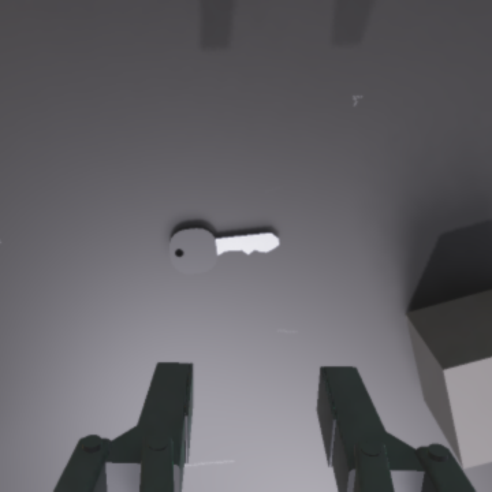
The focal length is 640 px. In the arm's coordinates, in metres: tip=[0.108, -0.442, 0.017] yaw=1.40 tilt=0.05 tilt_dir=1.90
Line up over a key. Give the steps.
Key: at (211, 246)
Spot straight below the gripper: (235, 251)
Offset right in the image ≈ -0.011 m
Offset up in the image ≈ 0.003 m
Image right, in the arm's axes = (cos(yaw), sin(yaw)) = (cos(1.40), sin(1.40)) = (0.170, 0.985)
Image up, in the arm's axes = (-sin(yaw), cos(yaw)) = (-0.985, 0.170)
Move = offset right × image right + offset up × image up = -0.011 × (0.170, 0.985) + 0.003 × (-0.985, 0.170) = (-0.005, -0.010) m
Goal = tip + move = (0.108, -0.442) + (-0.005, -0.010) = (0.103, -0.452) m
Distance to move = √((-0.005)² + (-0.010)²) = 0.011 m
Lined up before moving (within 0.02 m)? 0.011 < 0.02, so yes
